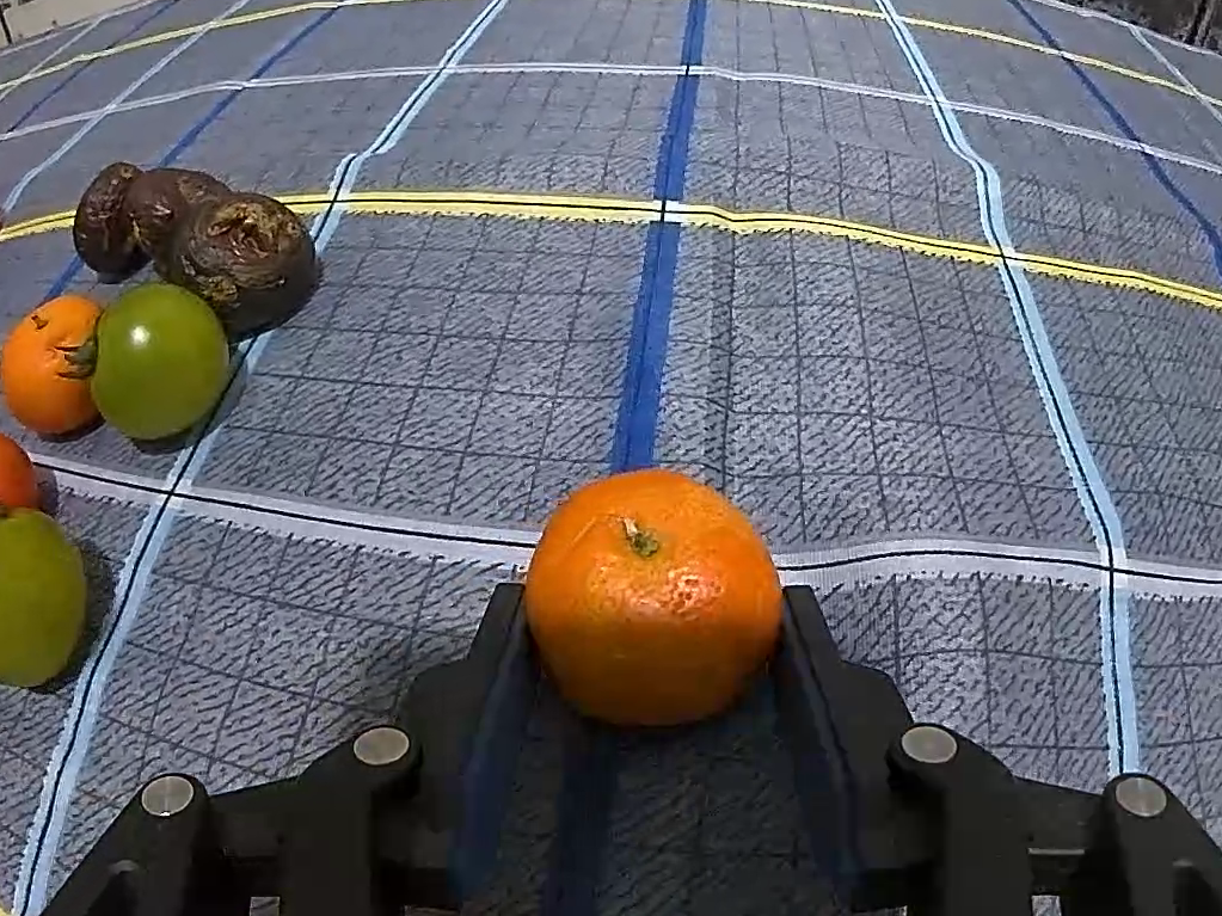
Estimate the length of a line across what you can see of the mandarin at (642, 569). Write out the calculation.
Real span ≈ 4.0 cm
Endpoints: (611, 476), (693, 723)
Span in the image = sqrt((693 - 611)^2 + (723 - 476)^2) = 260 px
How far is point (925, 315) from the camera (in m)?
0.180
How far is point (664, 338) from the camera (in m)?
0.173
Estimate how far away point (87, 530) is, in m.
0.135
